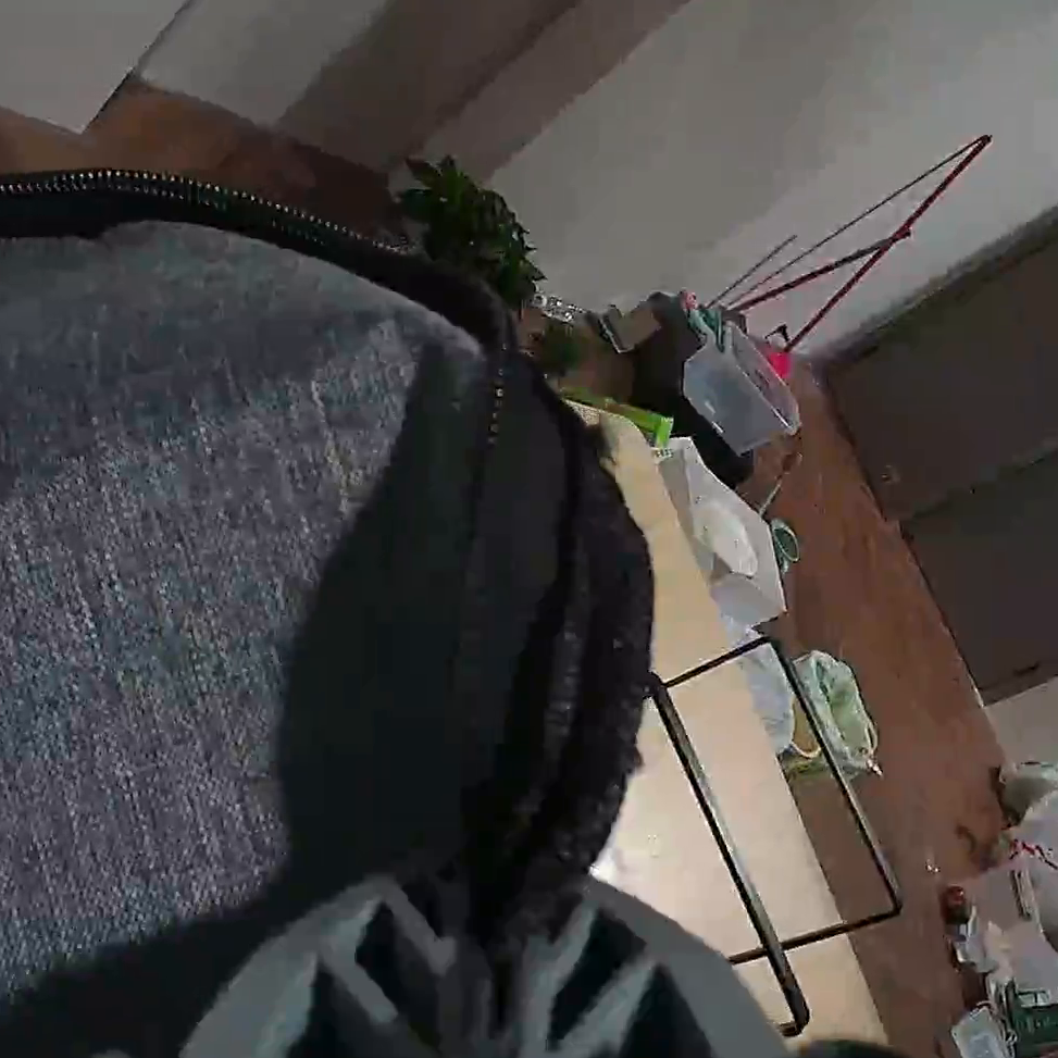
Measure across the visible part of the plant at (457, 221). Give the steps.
Real span ~ 30.6 cm
Edge pixels: (411, 186), (539, 283)
Span in the image = sqrt((539 - 411)**2 + (283 - 186)**2) = 161 px
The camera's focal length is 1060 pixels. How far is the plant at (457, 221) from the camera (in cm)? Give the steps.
Distance = focal length * real span / span in the image = 1060 * 30.6 / 161 = 201.5 cm
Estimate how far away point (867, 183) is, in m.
3.11
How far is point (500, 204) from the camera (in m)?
2.05
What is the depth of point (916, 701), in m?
3.46
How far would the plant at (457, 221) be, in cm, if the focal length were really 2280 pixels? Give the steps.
Distance = focal length * real span / span in the image = 2280 * 30.6 / 161 = 433.3 cm
